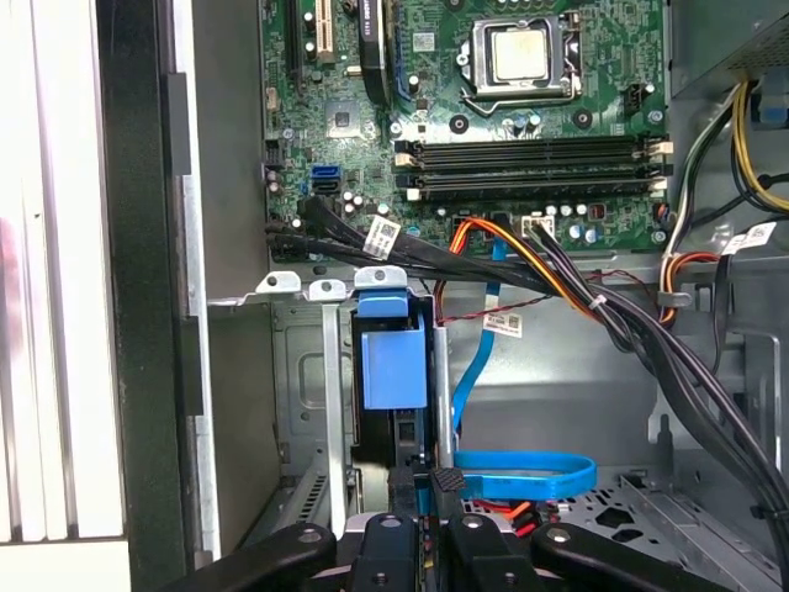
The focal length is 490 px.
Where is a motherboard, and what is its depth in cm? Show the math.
Location: (423, 114)
Opposite edges: (264, 125), (666, 125)
Apparent span = 666 - 264 = 402 px
Real span ≈ 24.6 cm
Depth = focal length × real span / apparent span = 490 × 24.6 / 402 = 30.0 cm
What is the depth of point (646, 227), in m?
0.297
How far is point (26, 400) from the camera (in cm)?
33.6
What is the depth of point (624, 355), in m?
0.318
